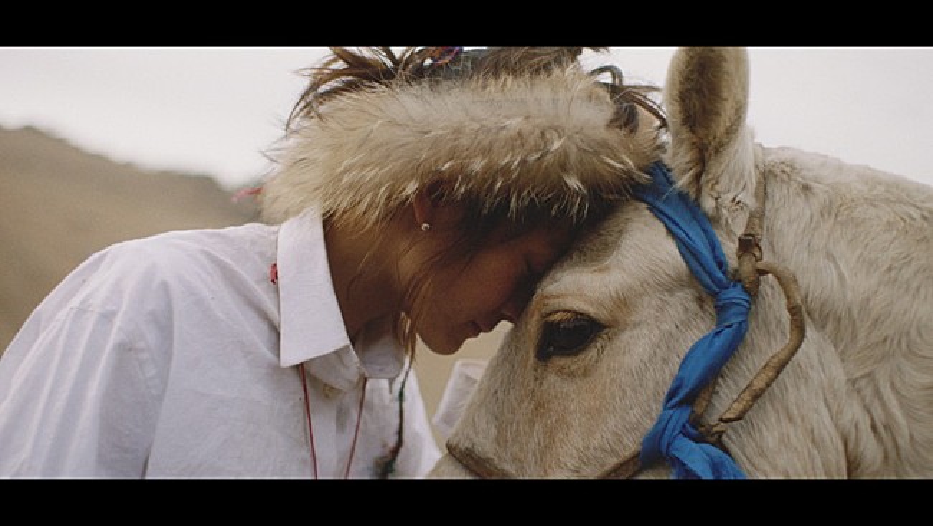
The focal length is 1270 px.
Q1. Which is further off, the red cord necklace or the blue cloth on horse?
A1. The red cord necklace is deeper.

Q2. what length is the white fur hat
Measure in inches. Roughly is fine.
A2. Roughly 11 inches at its longest.

Q3. What's the shirt collar's width (inches)? Roughly is fine.
A3. About 3 inches across.

Q4. I want to know how far the white fur hat is from the camera. Measure in inches. Roughly is fine.
A4. Around 36 inches.

Q5. How far into the scene is the leather halter strap, counting from the camera (inches)? Roughly is fine.
A5. The depth is 34 inches.

Q6. I want to know how far the shirt collar is from the camera. Measure in inches. Roughly is fine.
A6. About 40 inches.

